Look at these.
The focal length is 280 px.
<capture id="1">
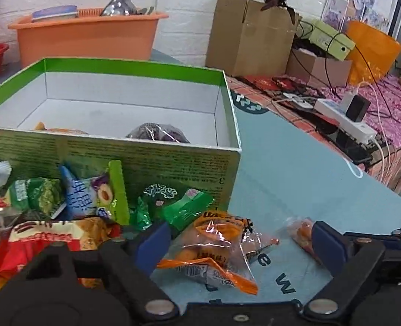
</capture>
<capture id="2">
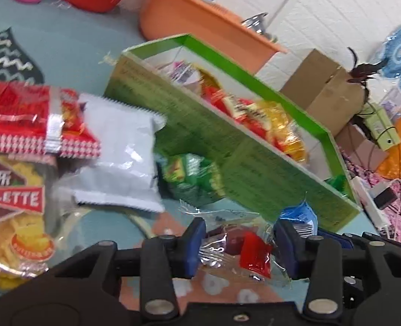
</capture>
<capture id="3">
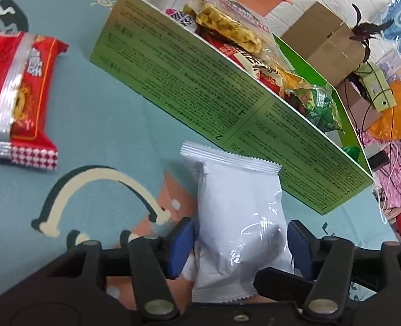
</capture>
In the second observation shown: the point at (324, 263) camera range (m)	0.077
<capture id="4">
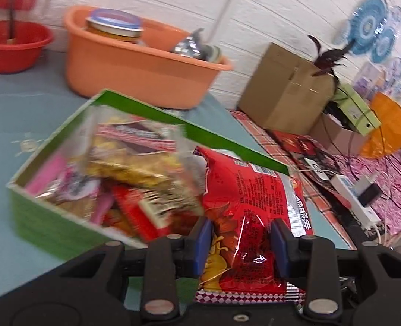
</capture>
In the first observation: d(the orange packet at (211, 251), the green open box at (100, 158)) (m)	0.107
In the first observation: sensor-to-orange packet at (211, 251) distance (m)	0.168
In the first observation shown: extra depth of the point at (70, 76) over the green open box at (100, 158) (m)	0.167
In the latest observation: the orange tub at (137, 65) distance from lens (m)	0.416
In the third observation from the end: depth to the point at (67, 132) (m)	0.158
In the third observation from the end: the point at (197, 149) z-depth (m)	0.251
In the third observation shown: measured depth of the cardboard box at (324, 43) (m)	0.737
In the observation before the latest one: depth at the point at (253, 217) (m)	0.152
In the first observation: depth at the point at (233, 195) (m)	0.264
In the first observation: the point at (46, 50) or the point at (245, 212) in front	point at (245, 212)
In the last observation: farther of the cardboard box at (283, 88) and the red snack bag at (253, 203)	cardboard box
